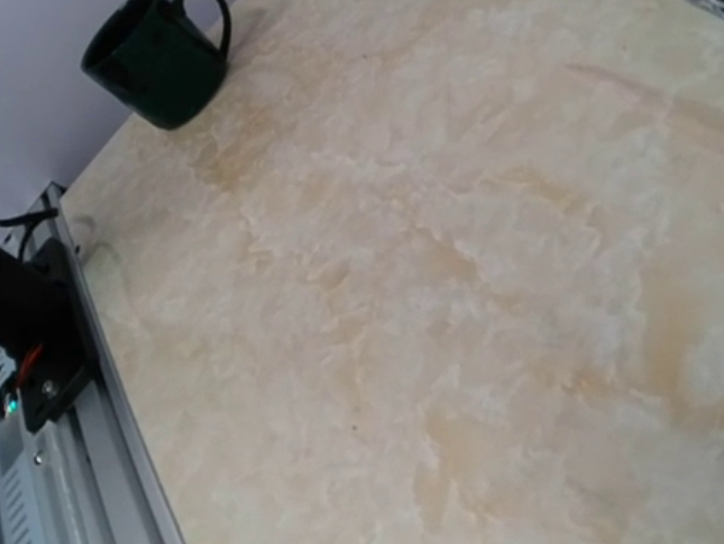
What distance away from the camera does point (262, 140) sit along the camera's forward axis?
0.48 meters

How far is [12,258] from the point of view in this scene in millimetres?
494

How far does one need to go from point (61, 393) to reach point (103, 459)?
0.07 metres

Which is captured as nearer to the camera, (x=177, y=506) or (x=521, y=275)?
(x=521, y=275)

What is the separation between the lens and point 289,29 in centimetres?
55.1

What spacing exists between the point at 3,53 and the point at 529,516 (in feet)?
2.05

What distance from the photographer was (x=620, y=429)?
0.778 ft

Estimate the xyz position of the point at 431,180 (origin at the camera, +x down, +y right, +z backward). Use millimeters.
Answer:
(-46, 35, -360)

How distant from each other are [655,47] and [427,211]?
0.438 ft

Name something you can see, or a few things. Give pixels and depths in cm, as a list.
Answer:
- dark mug (157, 56): 52.7 cm

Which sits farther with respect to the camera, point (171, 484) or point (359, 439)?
point (171, 484)

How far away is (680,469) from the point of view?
21.7 cm

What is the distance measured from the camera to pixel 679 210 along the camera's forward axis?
0.27 m

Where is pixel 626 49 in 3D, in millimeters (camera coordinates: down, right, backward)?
(-106, 126, -325)

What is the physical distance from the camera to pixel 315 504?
0.30 m

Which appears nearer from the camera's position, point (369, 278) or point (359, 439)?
point (359, 439)

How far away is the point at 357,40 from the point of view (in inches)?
18.78

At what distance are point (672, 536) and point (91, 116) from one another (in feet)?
2.15
